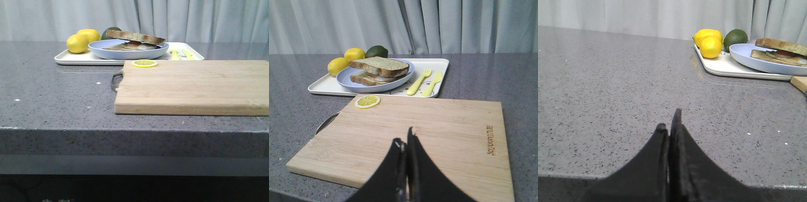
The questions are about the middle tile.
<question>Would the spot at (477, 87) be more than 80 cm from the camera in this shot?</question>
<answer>nope</answer>
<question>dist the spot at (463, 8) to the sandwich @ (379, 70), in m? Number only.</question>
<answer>0.374</answer>
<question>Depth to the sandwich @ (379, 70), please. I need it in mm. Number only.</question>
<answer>522</answer>
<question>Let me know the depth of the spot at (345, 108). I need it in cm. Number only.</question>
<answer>46.6</answer>
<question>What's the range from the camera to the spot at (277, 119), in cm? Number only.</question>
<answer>49.6</answer>
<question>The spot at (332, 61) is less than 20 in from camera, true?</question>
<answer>nope</answer>
